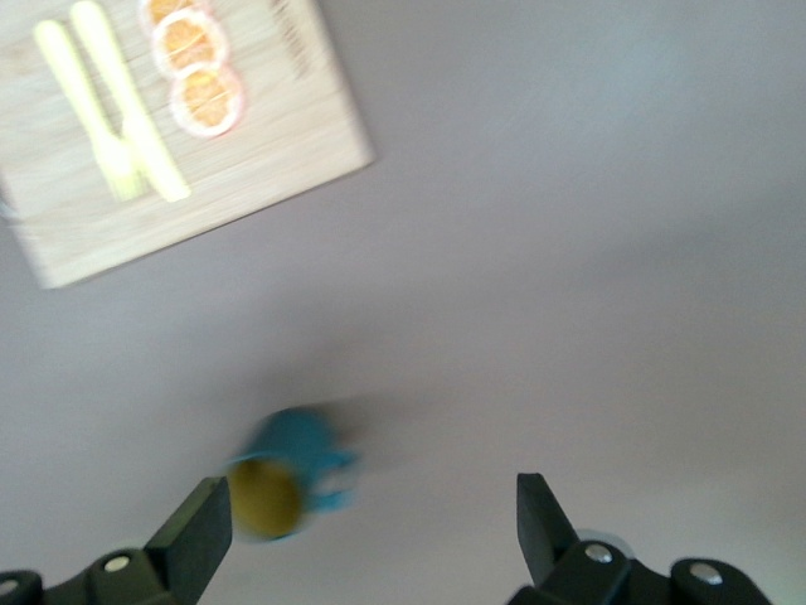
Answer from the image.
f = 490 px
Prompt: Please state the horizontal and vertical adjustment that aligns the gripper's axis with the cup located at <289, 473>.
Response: Left 86 millimetres, then down 111 millimetres.

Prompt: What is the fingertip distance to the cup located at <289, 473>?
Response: Approximately 276 millimetres.

